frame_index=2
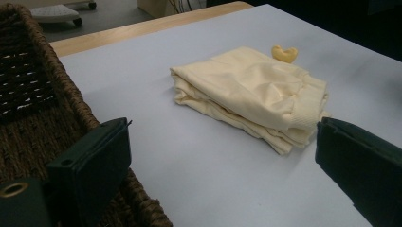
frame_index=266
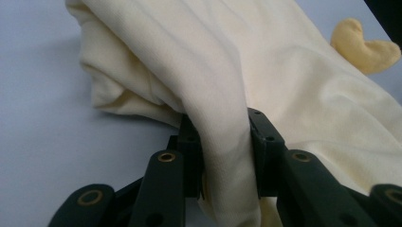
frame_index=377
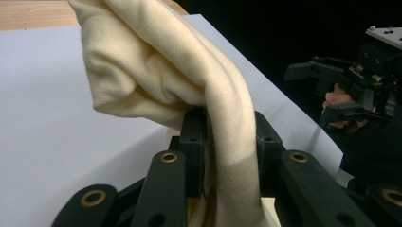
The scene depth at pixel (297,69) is 31 centimetres.
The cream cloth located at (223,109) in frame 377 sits 8 centimetres from the camera.
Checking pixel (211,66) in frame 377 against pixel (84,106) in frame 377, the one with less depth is pixel (211,66) in frame 377.
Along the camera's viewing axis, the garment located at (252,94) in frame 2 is 24 centimetres out.
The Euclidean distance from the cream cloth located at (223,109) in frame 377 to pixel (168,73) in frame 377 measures 3 centimetres.
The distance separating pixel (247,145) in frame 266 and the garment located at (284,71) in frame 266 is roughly 6 centimetres.
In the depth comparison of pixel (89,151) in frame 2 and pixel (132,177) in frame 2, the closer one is pixel (89,151) in frame 2.
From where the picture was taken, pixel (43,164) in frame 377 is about 20 centimetres away.
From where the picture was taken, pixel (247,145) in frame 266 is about 8 centimetres away.
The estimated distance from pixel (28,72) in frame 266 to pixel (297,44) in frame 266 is 15 centimetres.
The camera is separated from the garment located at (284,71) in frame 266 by 11 centimetres.
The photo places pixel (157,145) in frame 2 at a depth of 24 centimetres.
